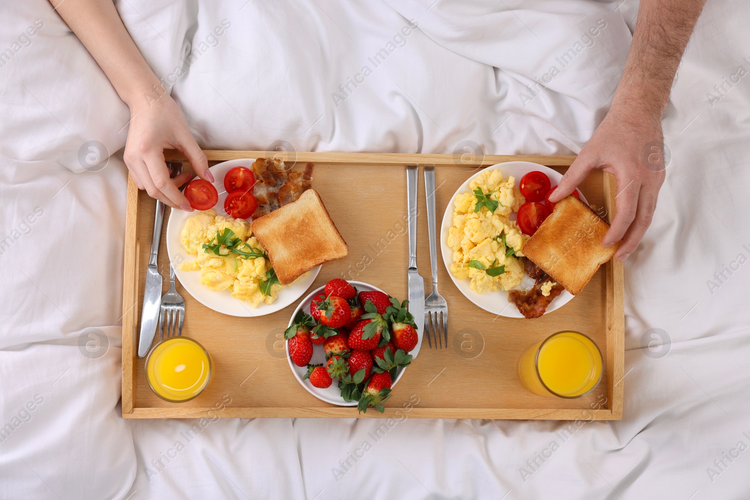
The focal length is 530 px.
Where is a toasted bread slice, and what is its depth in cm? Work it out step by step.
Location: (570, 244)
Opposite edges: (562, 286), (579, 199)
Size in the image = √((579 − 562)² + (286 − 199)²) = 89 px
Actual size ≈ 9.8 cm
Distance = focal length × actual size ÷ size in the image = 530 × 9.8 ÷ 89 = 58.4 cm
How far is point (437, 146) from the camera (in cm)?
64.7
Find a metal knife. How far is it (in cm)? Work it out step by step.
Location: (154, 275)
Opposite edges: (142, 356), (172, 161)
Size in the image = √((172 − 142)² + (356 − 161)²) = 197 px
Actual size ≈ 21.9 cm
Distance = focal length × actual size ÷ size in the image = 530 × 21.9 ÷ 197 = 58.9 cm
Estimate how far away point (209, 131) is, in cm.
62.8
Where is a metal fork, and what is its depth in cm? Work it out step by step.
Location: (433, 298)
Opposite edges: (429, 166), (437, 348)
Size in the image = √((437 − 429)² + (348 − 166)²) = 182 px
Actual size ≈ 20.6 cm
Distance = focal length × actual size ÷ size in the image = 530 × 20.6 ÷ 182 = 60.0 cm
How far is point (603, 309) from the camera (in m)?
0.613
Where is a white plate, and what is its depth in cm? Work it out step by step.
Location: (527, 282)
Opposite edges: (493, 312), (505, 162)
Size in the image = √((505 − 493)² + (312 − 162)²) = 150 px
Actual size ≈ 17.0 cm
Distance = focal length × actual size ÷ size in the image = 530 × 17.0 ÷ 150 = 60.1 cm
